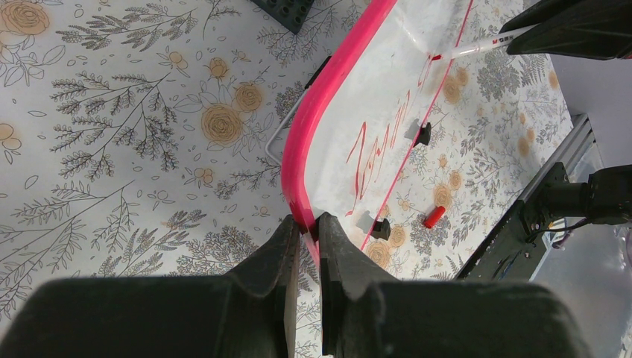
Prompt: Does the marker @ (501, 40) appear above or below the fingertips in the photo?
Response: The marker @ (501, 40) appears above the fingertips in the photo.

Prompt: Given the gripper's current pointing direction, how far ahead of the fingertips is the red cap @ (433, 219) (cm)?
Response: 16.4 cm along the approach axis.

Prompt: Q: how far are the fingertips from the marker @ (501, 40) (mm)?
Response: It's 214 mm.

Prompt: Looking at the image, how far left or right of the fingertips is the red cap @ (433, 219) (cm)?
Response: Roughly 16.2 cm to the right for the red cap @ (433, 219).

